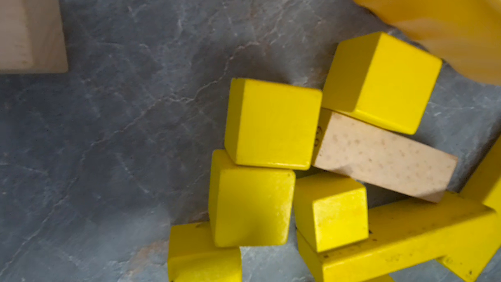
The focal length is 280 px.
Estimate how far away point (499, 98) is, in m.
0.16
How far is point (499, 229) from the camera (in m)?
0.15
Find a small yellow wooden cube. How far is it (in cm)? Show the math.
Position in the image: (205, 278)
Opposite edges: (168, 277), (241, 265)
Apparent span = sqrt((241 - 168)^2 + (277 - 265)^2) = 74 px
True span ≈ 2.9 cm
Depth = focal length * true span / apparent span = 280 * 2.9 / 74 = 11.0 cm
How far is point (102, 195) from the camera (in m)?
0.13
